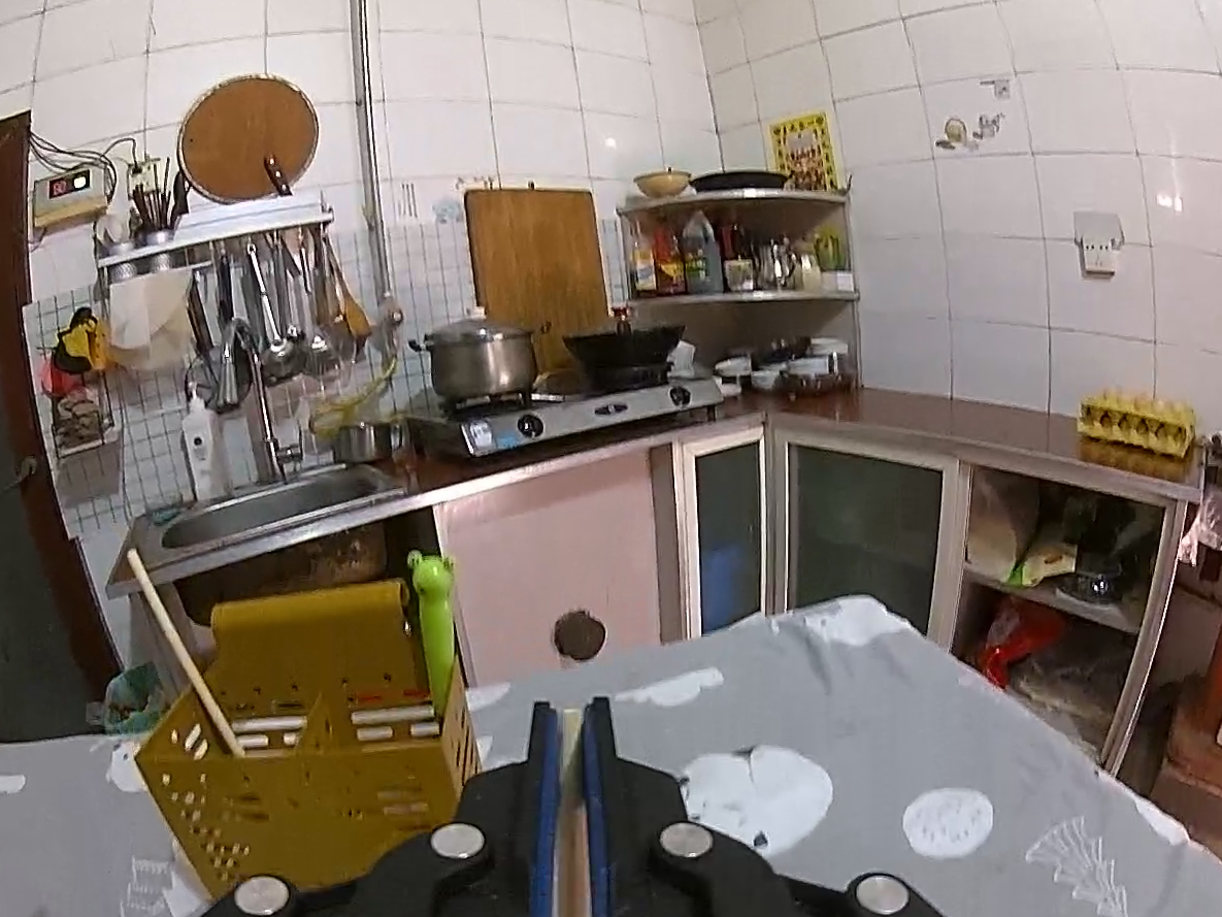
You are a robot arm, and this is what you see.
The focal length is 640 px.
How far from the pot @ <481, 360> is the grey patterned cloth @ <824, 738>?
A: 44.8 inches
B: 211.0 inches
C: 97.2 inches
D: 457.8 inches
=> A
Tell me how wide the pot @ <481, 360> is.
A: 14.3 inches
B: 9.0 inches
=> B
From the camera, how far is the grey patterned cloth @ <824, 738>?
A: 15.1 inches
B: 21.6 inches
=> A
